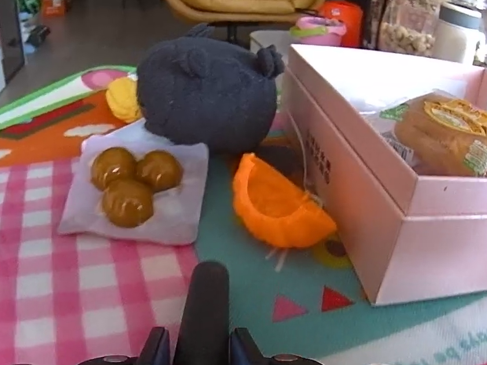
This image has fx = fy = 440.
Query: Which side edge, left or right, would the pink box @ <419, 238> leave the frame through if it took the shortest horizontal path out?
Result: right
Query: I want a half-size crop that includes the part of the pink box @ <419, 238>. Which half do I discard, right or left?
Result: left
